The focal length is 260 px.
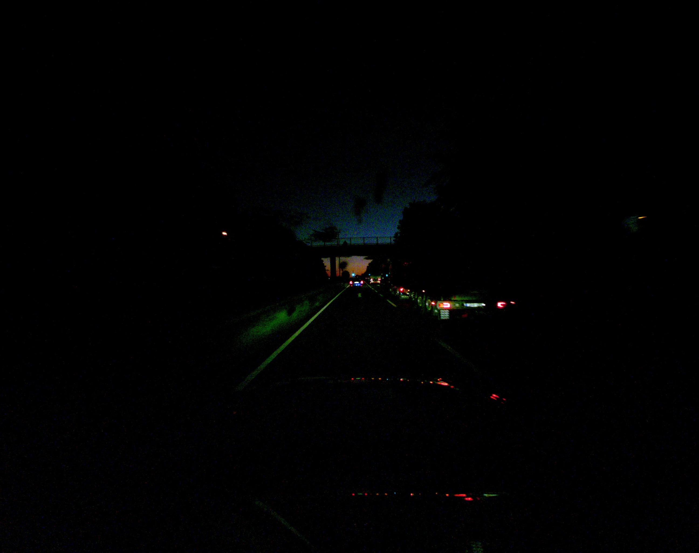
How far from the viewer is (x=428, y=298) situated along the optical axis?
9050 mm

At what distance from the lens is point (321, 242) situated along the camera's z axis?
118ft

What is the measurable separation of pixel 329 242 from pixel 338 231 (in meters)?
19.9

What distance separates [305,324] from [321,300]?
684 cm

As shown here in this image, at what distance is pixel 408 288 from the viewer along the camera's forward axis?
1261cm

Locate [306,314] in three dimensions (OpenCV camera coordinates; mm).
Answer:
(-1843, 1533, 10136)

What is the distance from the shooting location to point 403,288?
14.5 metres

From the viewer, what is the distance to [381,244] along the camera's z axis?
3535 centimetres

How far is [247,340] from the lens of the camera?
5.04 m

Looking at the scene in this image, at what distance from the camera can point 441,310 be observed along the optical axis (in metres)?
7.84

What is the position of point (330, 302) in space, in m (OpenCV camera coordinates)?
(-1.36, 1.56, 14.94)

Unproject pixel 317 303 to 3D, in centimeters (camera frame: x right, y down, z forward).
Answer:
(-191, 149, 1361)

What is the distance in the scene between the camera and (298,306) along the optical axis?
28.8 feet

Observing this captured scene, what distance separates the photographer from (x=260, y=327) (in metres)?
5.83
